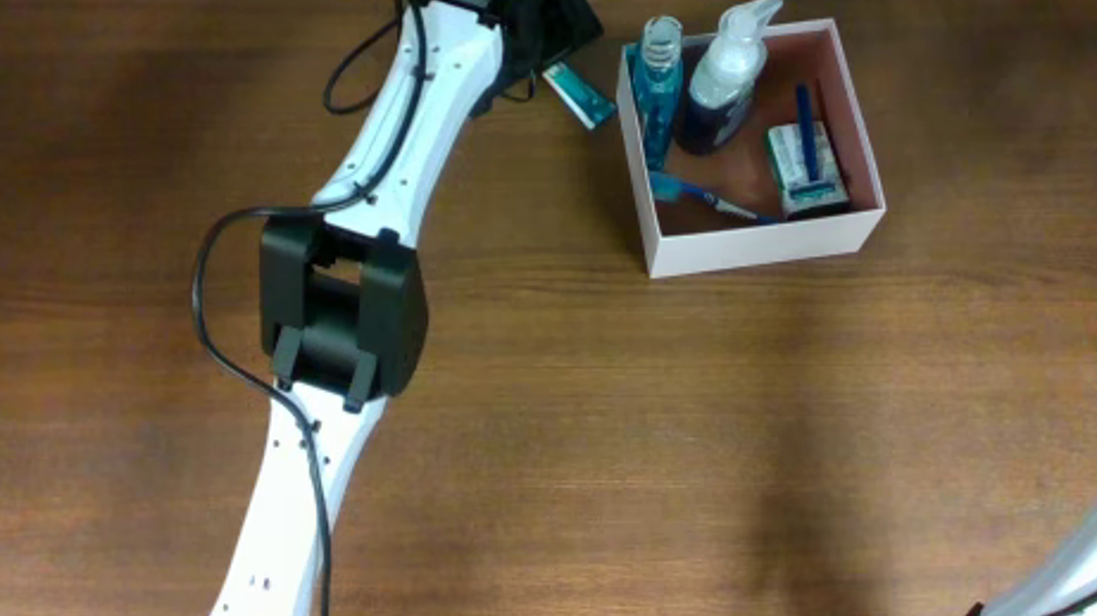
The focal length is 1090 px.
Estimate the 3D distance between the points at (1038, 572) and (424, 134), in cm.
47.2
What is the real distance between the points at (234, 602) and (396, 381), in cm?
17.4
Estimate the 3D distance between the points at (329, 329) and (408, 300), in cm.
6.5
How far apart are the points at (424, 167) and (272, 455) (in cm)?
20.3
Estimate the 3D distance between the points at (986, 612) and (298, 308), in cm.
48.2
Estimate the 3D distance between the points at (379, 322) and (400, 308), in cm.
2.1
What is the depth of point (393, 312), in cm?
63.3
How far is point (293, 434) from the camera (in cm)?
67.4
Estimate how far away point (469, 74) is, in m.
0.699
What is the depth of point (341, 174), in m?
0.653
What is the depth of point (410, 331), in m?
0.665
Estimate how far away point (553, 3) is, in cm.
90.2
